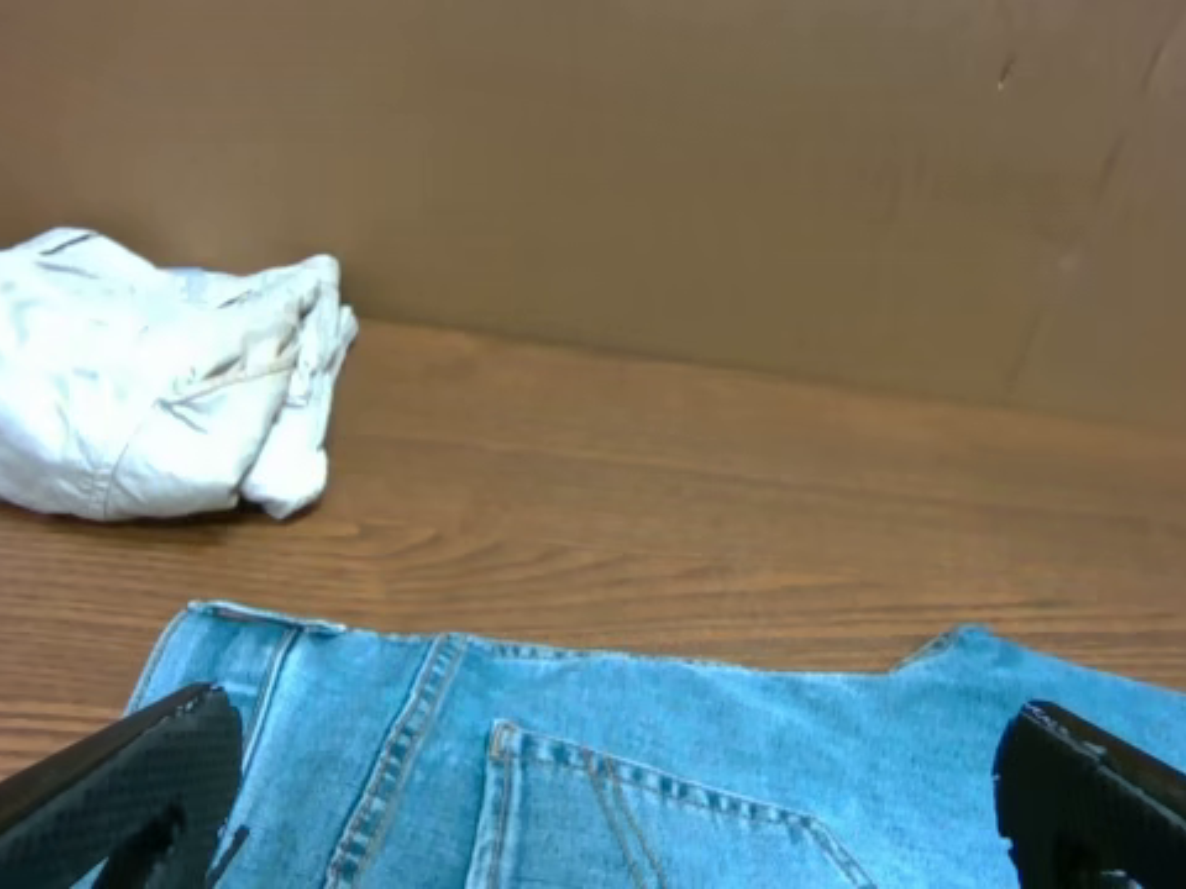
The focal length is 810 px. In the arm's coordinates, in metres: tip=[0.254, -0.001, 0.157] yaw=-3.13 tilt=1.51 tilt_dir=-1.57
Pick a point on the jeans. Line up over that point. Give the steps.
Jeans: at (465, 761)
Where the gripper would land: below the picture
Error right in the picture ≈ -0.027 m
Error up in the picture ≈ 0.124 m
Picture right, in the arm's axes = (cos(yaw), sin(yaw)) = (cos(-3.13), sin(-3.13)) = (-1.000, -0.012)
Picture up, in the arm's axes = (-sin(yaw), cos(yaw)) = (0.012, -1.000)
Move = error right × picture right + error up × picture up = -0.027 × (-1.000, -0.012) + 0.124 × (0.012, -1.000) = (0.028, -0.124) m
New position = tip + move = (0.254, -0.001) + (0.028, -0.124) = (0.282, -0.125) m
Length of the move = √(0.028² + (-0.124)²) = 0.127 m
Lined up before moving (within 0.02 m)? 0.127 ≥ 0.02, so no
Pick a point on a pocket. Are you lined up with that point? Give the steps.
Pocket: at (599, 823)
Where the gripper would land: below the picture
Error right in the picture ≈ 0.021 m
Error up in the picture ≈ 0.106 m
Picture right, in the arm's axes = (cos(yaw), sin(yaw)) = (cos(-3.13), sin(-3.13)) = (-1.000, -0.012)
Picture up, in the arm's axes = (-sin(yaw), cos(yaw)) = (0.012, -1.000)
Move = error right × picture right + error up × picture up = 0.021 × (-1.000, -0.012) + 0.106 × (0.012, -1.000) = (-0.020, -0.106) m
New position = tip + move = (0.254, -0.001) + (-0.020, -0.106) = (0.234, -0.107) m
Length of the move = √((-0.020)² + (-0.106)²) = 0.108 m
Lined up (within 0.02 m)? 0.108 ≥ 0.02, so no
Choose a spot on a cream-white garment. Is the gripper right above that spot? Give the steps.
Cream-white garment: at (75, 381)
Where the gripper would land: below the picture
Error right in the picture ≈ -0.232 m
Error up in the picture ≈ 0.264 m
Picture right, in the arm's axes = (cos(yaw), sin(yaw)) = (cos(-3.13), sin(-3.13)) = (-1.000, -0.012)
Picture up, in the arm's axes = (-sin(yaw), cos(yaw)) = (0.012, -1.000)
Move = error right × picture right + error up × picture up = -0.232 × (-1.000, -0.012) + 0.264 × (0.012, -1.000) = (0.235, -0.261) m
New position = tip + move = (0.254, -0.001) + (0.235, -0.261) = (0.489, -0.262) m
Length of the move = √(0.235² + (-0.261)²) = 0.351 m
Lined up (within 0.02 m)? 0.351 ≥ 0.02, so no
